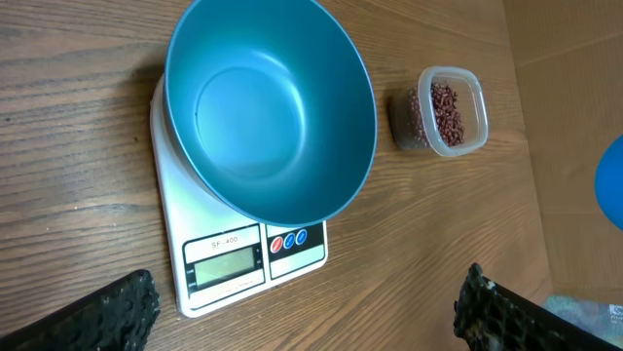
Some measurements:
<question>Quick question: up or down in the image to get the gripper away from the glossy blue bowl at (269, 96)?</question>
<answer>down</answer>
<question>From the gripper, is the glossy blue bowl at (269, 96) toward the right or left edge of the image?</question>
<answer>left</answer>
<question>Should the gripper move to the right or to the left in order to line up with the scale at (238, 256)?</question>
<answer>left</answer>
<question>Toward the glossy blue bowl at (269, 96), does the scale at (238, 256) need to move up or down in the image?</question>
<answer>up</answer>
